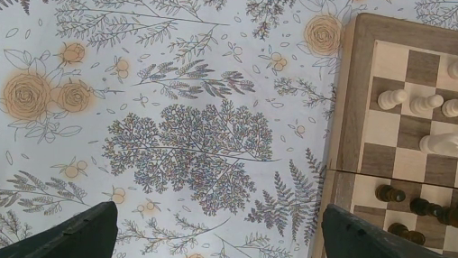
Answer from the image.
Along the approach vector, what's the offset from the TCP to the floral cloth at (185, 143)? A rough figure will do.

Still 14 centimeters.

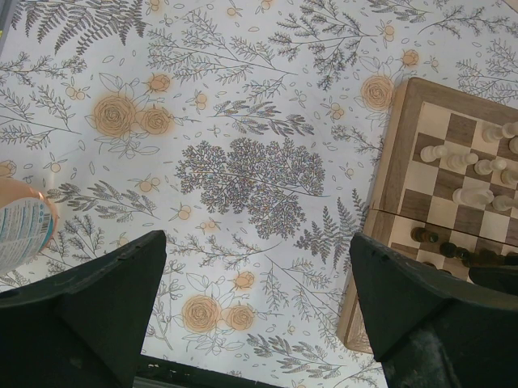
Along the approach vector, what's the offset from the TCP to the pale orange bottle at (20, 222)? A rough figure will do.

Still 6 centimeters.

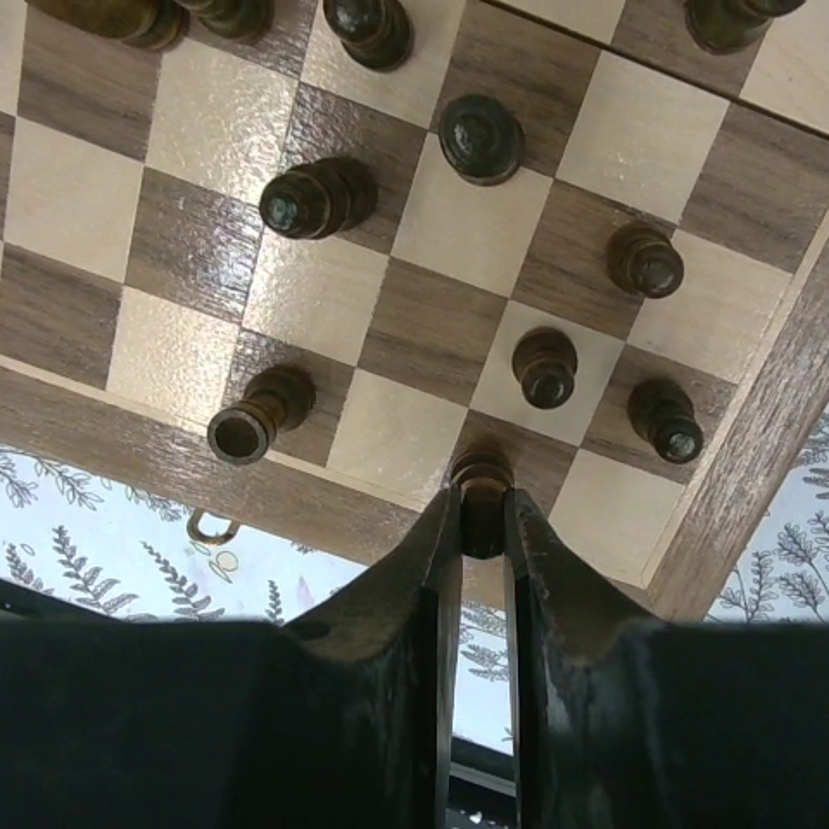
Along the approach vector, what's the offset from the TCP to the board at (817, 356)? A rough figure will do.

Still 4 centimeters.

